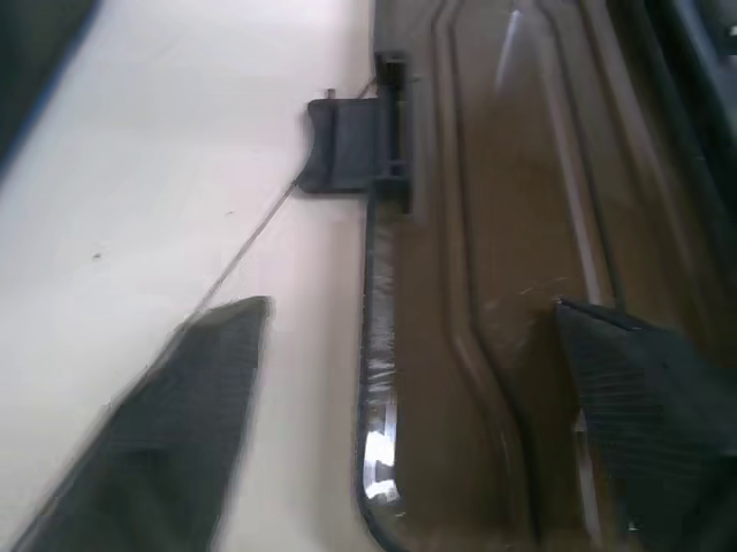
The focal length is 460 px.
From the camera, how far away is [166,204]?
0.127m

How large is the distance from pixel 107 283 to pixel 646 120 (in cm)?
14.9

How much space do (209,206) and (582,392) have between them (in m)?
0.103

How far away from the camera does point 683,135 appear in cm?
11.6

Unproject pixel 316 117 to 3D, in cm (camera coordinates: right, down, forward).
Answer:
(-1.5, -4.6, 13.2)

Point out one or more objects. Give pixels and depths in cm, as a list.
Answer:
- lid [496, 289]: 10.5 cm

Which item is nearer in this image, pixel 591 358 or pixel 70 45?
pixel 591 358

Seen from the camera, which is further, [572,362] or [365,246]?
[365,246]

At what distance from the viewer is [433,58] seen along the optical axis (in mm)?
137

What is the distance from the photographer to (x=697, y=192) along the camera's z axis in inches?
4.31

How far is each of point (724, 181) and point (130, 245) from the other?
0.491 ft

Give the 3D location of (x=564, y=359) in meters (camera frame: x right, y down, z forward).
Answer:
(0.042, 0.018, 0.098)

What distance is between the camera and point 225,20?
160mm

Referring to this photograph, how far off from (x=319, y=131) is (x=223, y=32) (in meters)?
0.063

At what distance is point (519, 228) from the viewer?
11.2 centimetres

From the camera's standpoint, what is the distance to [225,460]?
0.080m

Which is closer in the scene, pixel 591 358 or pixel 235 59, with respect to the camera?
pixel 591 358

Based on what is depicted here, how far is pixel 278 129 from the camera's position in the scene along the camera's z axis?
0.136 meters
